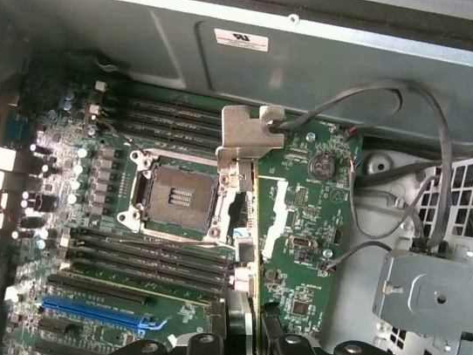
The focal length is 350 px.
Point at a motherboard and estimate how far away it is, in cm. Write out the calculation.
Position in the image: (140, 228)
Endpoints: (12, 233), (329, 287)
Size in pixels = √((329 - 12)² + (287 - 233)²) = 322 px
Real size ≈ 28.1 cm
Distance from the camera = focal length × real size / size in pixels = 350 × 28.1 / 322 = 30.5 cm
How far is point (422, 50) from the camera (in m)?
0.147
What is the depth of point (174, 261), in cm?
29.9
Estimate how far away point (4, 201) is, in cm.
29.6
